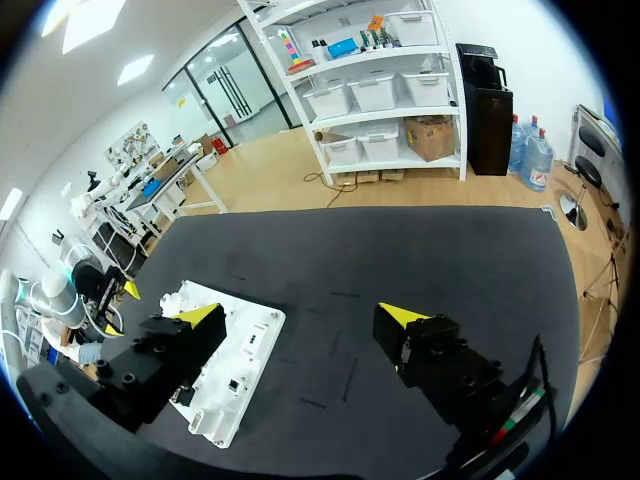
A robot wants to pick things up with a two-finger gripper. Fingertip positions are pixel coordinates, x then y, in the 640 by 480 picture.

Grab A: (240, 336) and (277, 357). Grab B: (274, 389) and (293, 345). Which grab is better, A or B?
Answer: A

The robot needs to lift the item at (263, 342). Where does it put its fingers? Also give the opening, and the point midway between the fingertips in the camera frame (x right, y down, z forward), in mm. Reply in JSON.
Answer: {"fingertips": [[251, 363], [268, 322]], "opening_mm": 70, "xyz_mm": [-70, 158, 272]}

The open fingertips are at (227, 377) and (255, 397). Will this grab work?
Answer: Yes

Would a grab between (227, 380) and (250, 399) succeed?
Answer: Yes

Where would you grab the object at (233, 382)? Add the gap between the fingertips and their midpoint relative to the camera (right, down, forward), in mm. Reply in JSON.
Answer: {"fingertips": [[238, 403], [241, 373]], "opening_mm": 47, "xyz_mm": [-97, 218, 229]}

